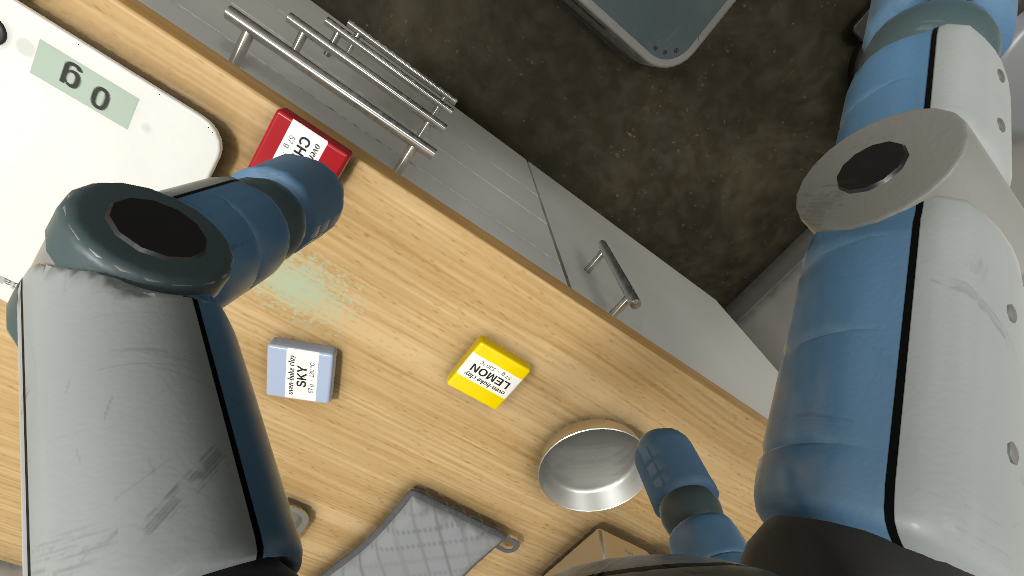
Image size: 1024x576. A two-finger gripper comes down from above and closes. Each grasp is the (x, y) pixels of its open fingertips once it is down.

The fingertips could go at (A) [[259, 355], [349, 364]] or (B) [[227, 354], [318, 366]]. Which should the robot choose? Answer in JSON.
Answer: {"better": "A", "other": "finger_hits_object"}

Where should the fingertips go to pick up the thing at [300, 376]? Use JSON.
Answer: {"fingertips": [[259, 360], [347, 374]]}

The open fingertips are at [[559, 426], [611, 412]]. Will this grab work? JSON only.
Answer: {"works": false, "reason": "finger_hits_object"}

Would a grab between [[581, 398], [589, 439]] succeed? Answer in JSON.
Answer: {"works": true}

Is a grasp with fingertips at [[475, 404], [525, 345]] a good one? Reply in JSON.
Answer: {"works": true}

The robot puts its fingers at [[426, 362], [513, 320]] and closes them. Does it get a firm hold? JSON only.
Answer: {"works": false, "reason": "slips"}

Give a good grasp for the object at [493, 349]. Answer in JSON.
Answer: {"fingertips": [[453, 349], [521, 388]]}

